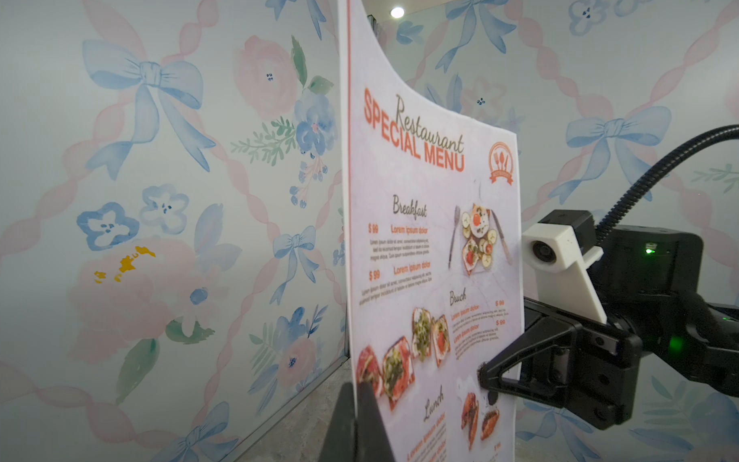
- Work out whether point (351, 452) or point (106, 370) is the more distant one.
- Point (106, 370)
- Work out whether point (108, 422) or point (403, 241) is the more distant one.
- Point (108, 422)
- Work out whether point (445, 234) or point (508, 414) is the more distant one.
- Point (508, 414)
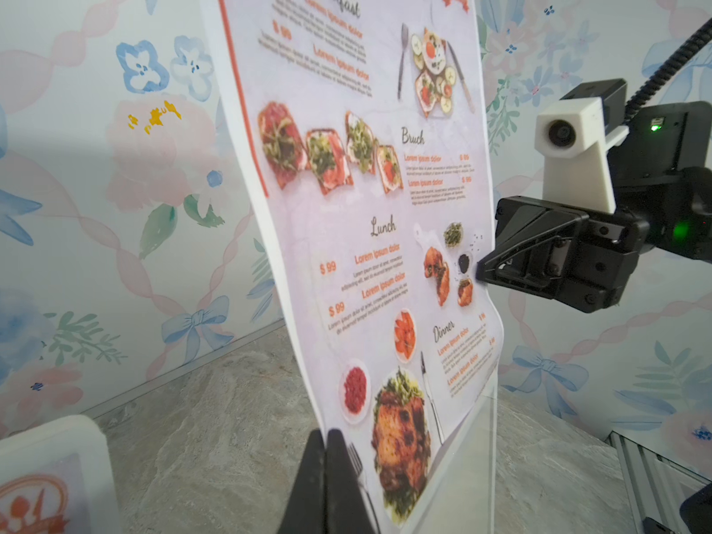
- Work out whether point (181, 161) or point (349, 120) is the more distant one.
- Point (181, 161)
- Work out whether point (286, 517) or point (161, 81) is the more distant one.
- Point (161, 81)
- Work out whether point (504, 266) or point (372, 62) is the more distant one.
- Point (504, 266)
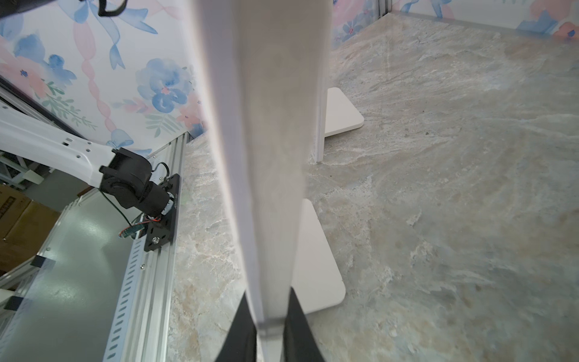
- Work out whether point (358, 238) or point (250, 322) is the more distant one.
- Point (358, 238)
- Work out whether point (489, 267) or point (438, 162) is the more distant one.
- Point (438, 162)
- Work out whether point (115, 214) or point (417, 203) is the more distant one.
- Point (115, 214)
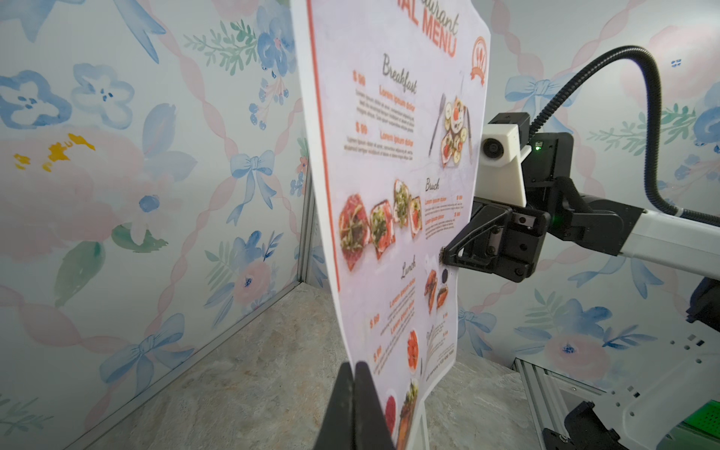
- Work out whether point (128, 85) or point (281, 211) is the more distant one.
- Point (281, 211)
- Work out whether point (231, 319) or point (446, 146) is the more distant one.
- Point (231, 319)
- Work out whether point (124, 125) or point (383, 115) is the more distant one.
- Point (124, 125)
